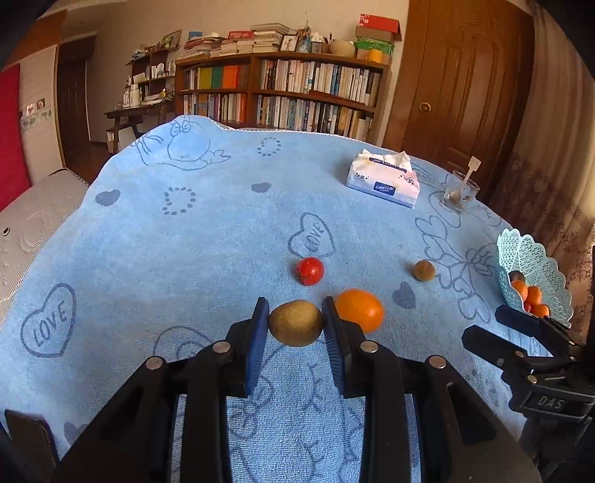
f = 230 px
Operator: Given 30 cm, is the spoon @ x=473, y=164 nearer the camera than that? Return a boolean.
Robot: false
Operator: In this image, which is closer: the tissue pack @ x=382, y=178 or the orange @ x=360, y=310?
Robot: orange
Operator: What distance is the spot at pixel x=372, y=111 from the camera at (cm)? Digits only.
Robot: 102.4
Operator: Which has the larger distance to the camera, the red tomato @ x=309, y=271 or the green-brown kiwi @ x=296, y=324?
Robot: red tomato
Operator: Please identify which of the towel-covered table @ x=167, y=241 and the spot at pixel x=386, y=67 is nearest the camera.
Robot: towel-covered table @ x=167, y=241
